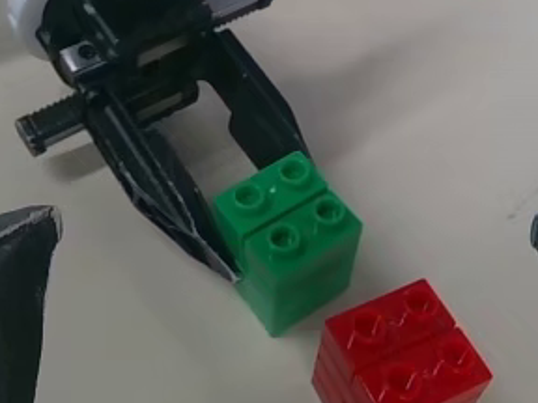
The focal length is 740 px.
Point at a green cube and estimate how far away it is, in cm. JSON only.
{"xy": [290, 230], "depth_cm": 20.5}
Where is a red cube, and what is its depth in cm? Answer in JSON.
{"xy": [402, 375], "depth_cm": 18.2}
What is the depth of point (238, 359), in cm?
21.7
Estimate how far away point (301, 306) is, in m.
0.22
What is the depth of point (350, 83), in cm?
28.7
